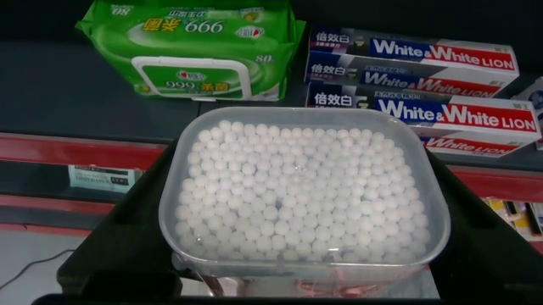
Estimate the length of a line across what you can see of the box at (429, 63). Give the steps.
Physical size ≈ 22.8 cm
Endpoints: (309, 53), (518, 72)
Apparent size = √((518 − 309)² + (72 − 53)²) = 210 px
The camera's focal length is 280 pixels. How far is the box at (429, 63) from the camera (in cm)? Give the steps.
Depth = focal length × physical size ÷ apparent size = 280 × 22.8 ÷ 210 = 30.4 cm
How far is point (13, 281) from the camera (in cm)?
113.0
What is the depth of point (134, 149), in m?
0.330
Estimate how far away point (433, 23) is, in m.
0.303
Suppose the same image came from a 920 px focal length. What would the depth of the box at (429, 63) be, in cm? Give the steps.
Depth = focal length × physical size ÷ apparent size = 920 × 22.8 ÷ 210 = 99.9 cm
